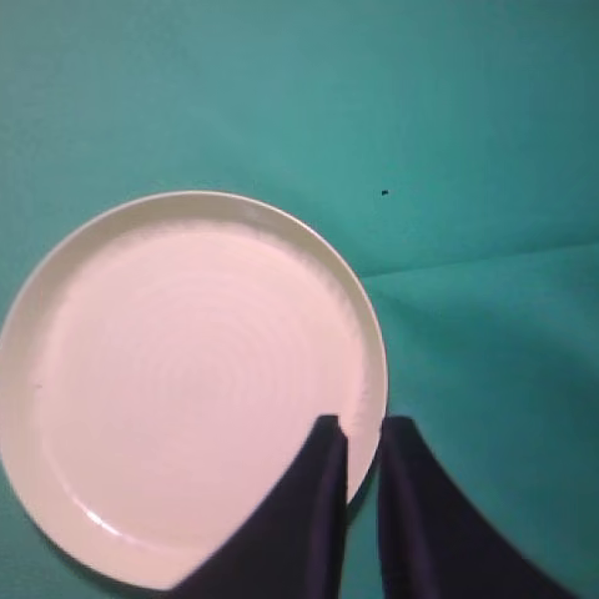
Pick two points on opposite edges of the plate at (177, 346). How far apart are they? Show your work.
Actual span: about 18.7 cm
Edge pixels: (4, 466), (362, 288)
Span in pixels = sqrt((362 - 4)^2 + (466 - 288)^2) = 400 px
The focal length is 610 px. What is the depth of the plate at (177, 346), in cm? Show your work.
Depth = focal length * actual span / span in pixels = 610 * 18.7 / 400 = 28.5 cm
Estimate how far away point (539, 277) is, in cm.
32.5
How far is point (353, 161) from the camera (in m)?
0.336
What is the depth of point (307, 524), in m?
0.077
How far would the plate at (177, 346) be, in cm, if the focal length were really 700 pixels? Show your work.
Depth = focal length * actual span / span in pixels = 700 * 18.7 / 400 = 32.7 cm
